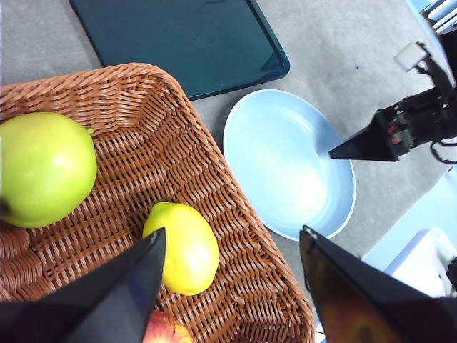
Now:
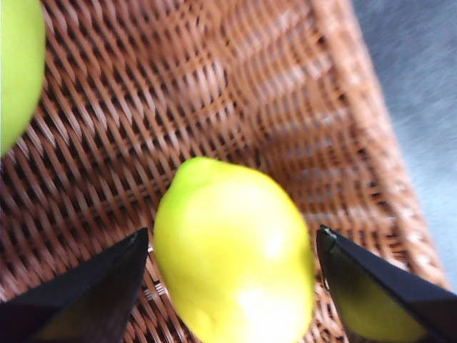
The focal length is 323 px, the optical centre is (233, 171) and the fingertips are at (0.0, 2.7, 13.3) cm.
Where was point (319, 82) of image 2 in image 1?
[208, 169]
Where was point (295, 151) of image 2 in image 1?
[204, 202]
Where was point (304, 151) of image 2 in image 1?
[208, 201]
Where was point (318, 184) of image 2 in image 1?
[216, 215]
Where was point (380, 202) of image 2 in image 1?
[241, 215]
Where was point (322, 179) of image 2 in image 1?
[217, 211]
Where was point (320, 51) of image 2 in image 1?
[206, 157]
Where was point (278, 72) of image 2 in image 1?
[191, 167]
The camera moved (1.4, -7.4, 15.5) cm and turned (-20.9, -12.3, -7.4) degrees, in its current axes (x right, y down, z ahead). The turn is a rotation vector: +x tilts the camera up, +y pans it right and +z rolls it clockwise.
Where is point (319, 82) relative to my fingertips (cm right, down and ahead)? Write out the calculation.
Match in image 1: (208, 169)
Lens distortion: small
With the camera's turn undone = (208, 169) rotated by (20.9, 12.3, 7.4) degrees = (288, 46)
Disparity in y = 46 - 82 = -36 px
Pixels from centre = 46 - 171 = -125 px
Depth = (focal length * move down - pixels from centre * move ahead) / disparity = (323 * (-7.4) - (-125) * 15.5) / (-36) = (-2390.2 - (-1937.5)) / (-36) = -452.7 / (-36) = 12.6 cm
Right of the camera = (x - centre x) * depth / focal length = (319 - 233) * 12.6 / 323 = 3.4 cm
Down from the camera = (y - centre y) * depth / focal length = (82 - 171) * 12.6 / 323 = -3.5 cm
Offset = (right, down, depth) - fingertips = (3.4, -3.5, 12.6) - (0.0, 2.7, 13.3) = (3.4, -6.2, -0.7) cm
Between the fingers? no
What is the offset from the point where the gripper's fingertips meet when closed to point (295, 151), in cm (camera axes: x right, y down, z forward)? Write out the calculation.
Match in image 1: (204, 202)
Lens distortion: small
With the camera's turn undone = (204, 202) rotated by (20.9, 12.3, 7.4) degrees = (278, 82)
Disparity in y = 82 - 151 = -69 px
Pixels from centre = 82 - 171 = -89 px
Depth = (focal length * move down - pixels from centre * move ahead) / disparity = (323 * (-7.4) - (-89) * 15.5) / (-69) = (-2390.2 - (-1379.5)) / (-69) = -1010.7 / (-69) = 14.6 cm
Right of the camera = (x - centre x) * depth / focal length = (295 - 233) * 14.6 / 323 = 2.8 cm
Down from the camera = (y - centre y) * depth / focal length = (151 - 171) * 14.6 / 323 = -0.9 cm
Offset = (right, down, depth) - fingertips = (2.8, -0.9, 14.6) - (0.0, 2.7, 13.3) = (2.8, -3.6, 1.3) cm
Between the fingers? no
